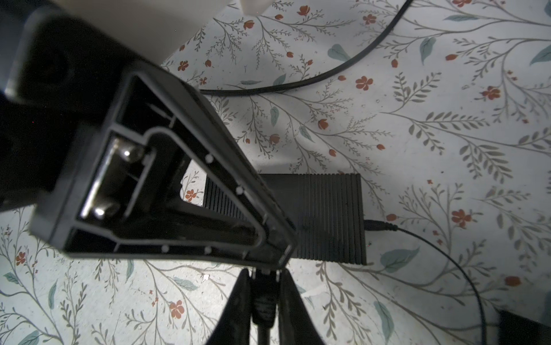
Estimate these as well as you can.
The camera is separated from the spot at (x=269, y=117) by 0.221 meters.
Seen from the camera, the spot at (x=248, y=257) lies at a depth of 0.077 meters.
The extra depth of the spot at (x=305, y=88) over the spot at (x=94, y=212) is 0.158 meters.
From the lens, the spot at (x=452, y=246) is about 0.154 meters away.
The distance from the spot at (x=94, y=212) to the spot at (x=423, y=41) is 0.297 meters.
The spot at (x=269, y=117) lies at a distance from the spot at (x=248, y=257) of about 0.168 meters.
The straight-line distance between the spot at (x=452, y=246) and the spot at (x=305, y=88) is 0.189 meters.
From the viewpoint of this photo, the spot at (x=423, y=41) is 0.203 meters away.
